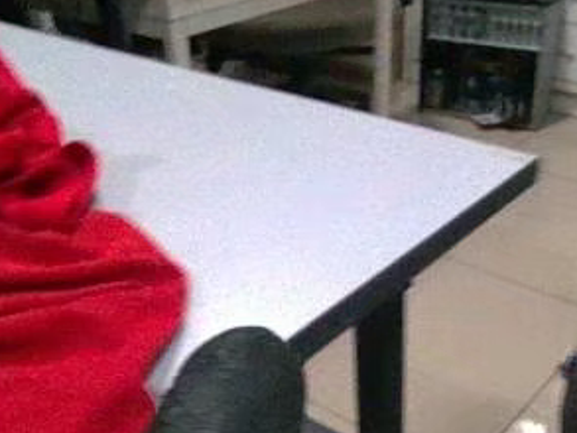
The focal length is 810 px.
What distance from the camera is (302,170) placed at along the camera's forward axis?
45.0cm

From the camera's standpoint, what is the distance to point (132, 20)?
1.194 m

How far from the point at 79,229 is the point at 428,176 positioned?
18.4 cm

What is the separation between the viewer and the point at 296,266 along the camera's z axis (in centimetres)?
36.1

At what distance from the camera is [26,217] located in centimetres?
35.2

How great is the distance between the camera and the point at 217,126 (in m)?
0.509

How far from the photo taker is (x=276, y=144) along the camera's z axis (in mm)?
482

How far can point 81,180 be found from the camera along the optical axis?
39.0cm

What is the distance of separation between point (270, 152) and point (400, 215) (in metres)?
0.103

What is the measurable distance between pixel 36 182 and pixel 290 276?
0.411 feet

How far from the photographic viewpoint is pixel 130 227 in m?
0.368

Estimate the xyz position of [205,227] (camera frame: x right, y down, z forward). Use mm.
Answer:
(-40, 7, 394)

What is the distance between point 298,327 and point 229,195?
126mm

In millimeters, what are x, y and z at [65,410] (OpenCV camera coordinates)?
(-69, 61, 248)

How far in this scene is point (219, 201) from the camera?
1.371ft

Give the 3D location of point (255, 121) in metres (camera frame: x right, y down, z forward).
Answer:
(-0.020, -0.057, 0.514)
